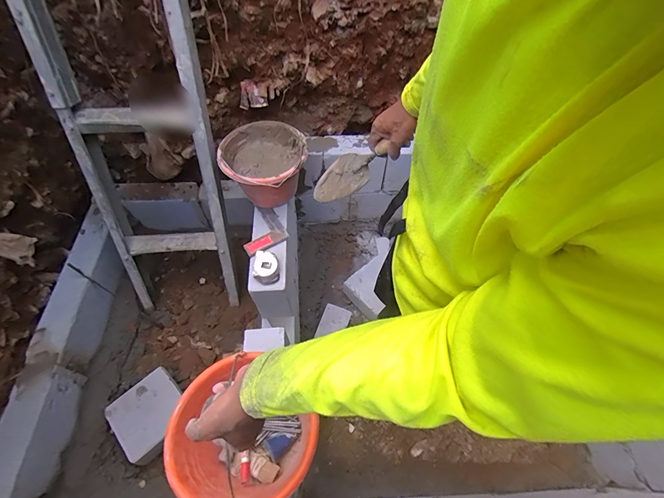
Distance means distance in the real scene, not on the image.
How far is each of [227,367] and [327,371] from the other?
1.298ft

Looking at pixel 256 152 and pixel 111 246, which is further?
pixel 111 246

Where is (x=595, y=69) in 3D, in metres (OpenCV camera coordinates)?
(0.104, -0.071, 0.130)

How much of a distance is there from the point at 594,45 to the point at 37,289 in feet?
4.764

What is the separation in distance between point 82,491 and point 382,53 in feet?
5.107

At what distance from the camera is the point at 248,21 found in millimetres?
945

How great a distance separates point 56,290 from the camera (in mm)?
1098

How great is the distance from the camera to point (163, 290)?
1.386 meters

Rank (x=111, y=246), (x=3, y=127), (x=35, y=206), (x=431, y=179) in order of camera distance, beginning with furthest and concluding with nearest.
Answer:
(x=111, y=246)
(x=35, y=206)
(x=3, y=127)
(x=431, y=179)

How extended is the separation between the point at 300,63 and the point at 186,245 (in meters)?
0.715

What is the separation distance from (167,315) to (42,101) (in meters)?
0.822

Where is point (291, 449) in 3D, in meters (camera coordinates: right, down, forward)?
(-0.081, 0.400, 0.656)

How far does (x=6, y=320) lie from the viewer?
0.965m

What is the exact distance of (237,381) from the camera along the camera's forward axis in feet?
1.201

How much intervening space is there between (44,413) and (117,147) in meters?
0.898

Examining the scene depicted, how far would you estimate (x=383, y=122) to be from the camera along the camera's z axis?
61.5 centimetres

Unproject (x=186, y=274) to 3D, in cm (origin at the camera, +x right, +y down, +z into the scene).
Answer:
(-63.0, 11.0, 142.5)

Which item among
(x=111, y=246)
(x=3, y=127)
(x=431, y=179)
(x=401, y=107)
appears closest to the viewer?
(x=431, y=179)

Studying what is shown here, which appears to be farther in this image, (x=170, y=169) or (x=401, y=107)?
(x=170, y=169)

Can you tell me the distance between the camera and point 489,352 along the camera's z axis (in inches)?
8.03

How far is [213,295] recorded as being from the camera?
1363 mm

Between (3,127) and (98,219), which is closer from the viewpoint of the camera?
(3,127)

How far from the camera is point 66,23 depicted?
91.9cm
